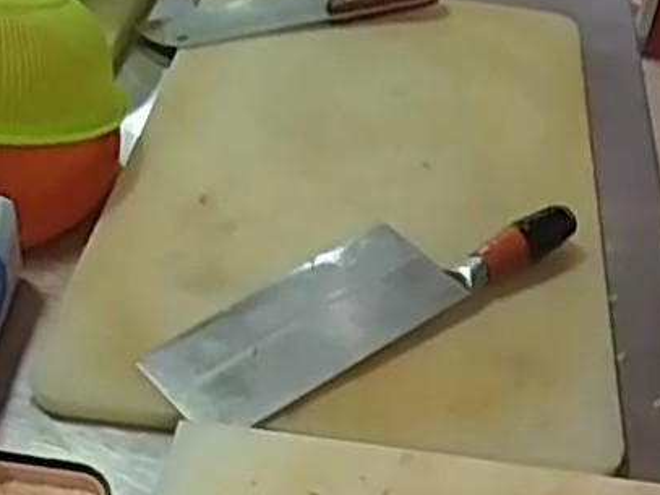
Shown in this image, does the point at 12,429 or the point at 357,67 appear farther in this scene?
the point at 357,67

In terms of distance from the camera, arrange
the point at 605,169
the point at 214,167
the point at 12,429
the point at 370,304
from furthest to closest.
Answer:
the point at 605,169 → the point at 214,167 → the point at 370,304 → the point at 12,429

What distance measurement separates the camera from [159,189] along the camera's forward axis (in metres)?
0.695

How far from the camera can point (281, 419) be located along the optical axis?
1.872ft

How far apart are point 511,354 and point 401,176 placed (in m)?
0.185

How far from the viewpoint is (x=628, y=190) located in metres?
0.806

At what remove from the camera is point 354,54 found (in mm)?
829

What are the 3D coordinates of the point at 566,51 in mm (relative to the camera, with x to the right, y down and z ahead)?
(200, -165, 859)

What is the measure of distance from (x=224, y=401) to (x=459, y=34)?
437 mm

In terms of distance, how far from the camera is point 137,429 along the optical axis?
582 mm

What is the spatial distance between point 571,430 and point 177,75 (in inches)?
16.14

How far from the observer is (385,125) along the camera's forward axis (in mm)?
782

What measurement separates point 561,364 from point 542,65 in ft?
0.991

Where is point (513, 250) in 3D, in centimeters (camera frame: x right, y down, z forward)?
(12.0, 0.2, 66.3)

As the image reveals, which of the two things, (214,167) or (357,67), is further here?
(357,67)

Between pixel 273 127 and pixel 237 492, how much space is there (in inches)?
12.86

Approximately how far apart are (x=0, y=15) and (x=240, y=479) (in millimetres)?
327

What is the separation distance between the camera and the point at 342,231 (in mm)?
719

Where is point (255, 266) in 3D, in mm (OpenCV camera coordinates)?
(-49, 13, 665)

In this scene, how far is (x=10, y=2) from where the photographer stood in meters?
0.666

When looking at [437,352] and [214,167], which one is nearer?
[437,352]

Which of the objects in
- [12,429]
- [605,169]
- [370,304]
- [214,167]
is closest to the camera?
[12,429]

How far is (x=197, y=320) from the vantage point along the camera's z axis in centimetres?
63.2
